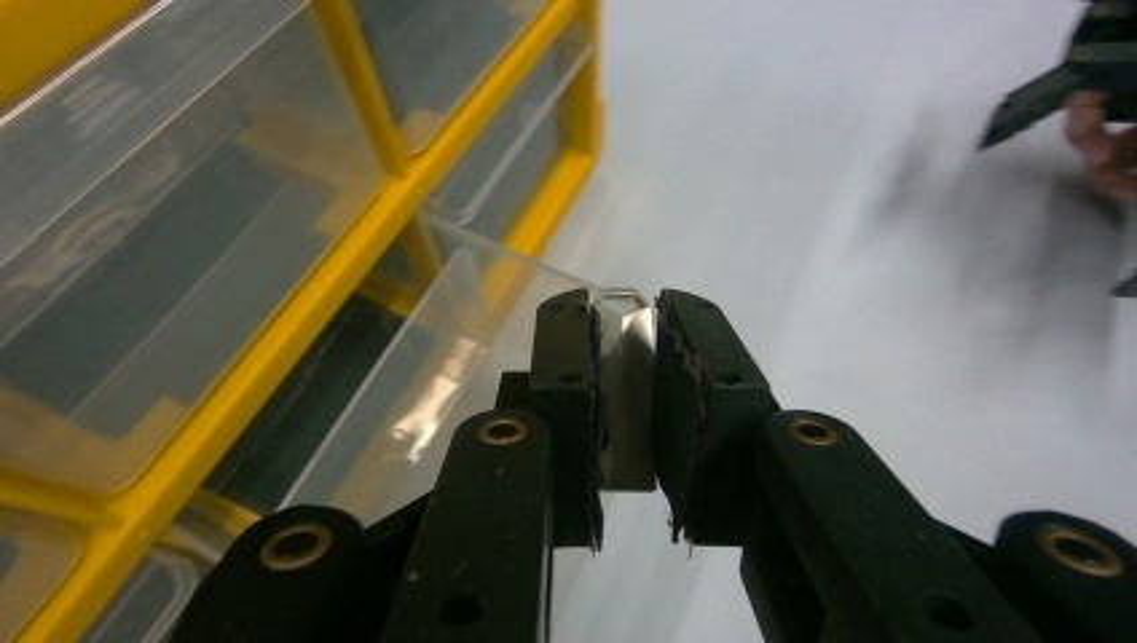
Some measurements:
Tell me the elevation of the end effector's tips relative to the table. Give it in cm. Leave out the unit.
15.8
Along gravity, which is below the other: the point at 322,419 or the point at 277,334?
point at 322,419
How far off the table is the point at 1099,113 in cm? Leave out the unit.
6.8
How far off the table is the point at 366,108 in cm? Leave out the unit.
14.8
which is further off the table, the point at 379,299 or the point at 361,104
point at 361,104
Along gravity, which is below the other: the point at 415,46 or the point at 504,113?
point at 504,113
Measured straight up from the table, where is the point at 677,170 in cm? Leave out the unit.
0.0
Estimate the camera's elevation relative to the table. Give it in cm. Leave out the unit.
26.1
